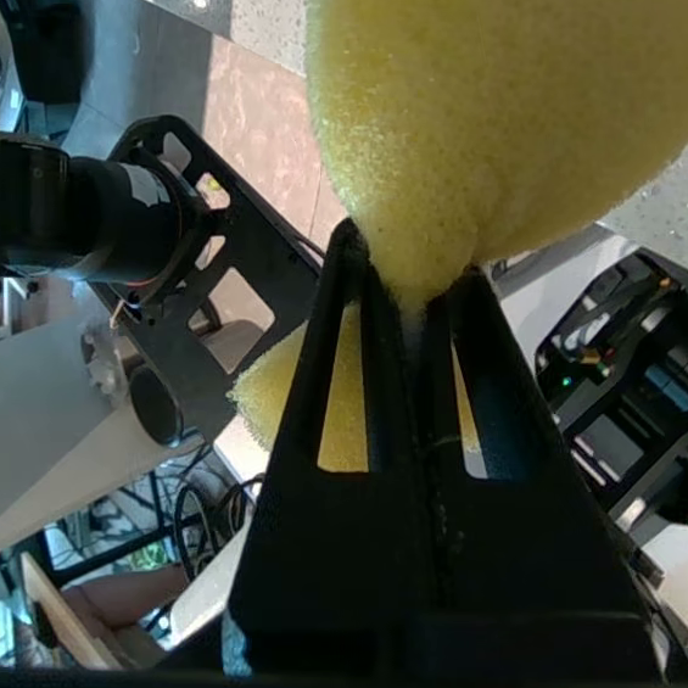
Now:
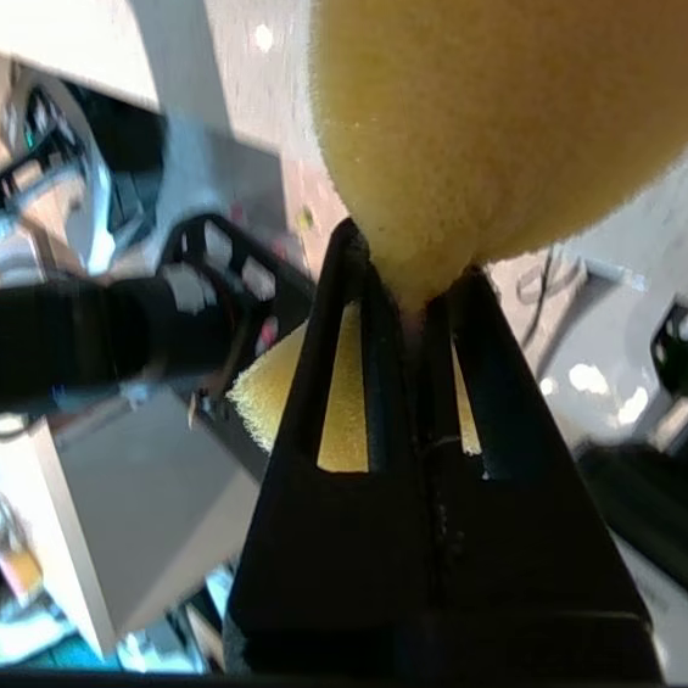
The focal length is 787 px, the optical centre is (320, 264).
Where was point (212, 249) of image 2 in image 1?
[170, 152]
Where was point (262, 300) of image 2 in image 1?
[213, 208]
